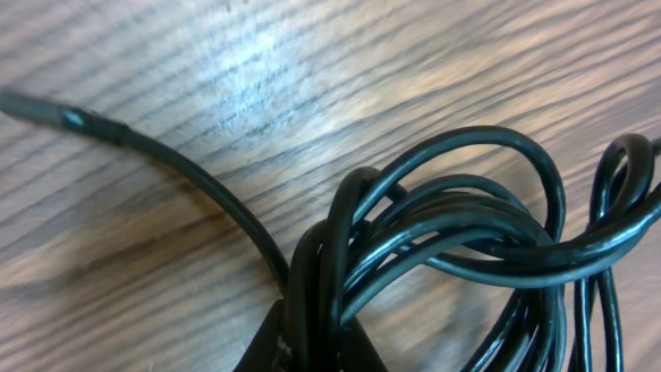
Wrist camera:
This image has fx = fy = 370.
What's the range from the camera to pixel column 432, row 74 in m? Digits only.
0.149
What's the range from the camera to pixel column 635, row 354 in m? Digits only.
0.185
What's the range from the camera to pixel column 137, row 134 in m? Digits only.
0.121
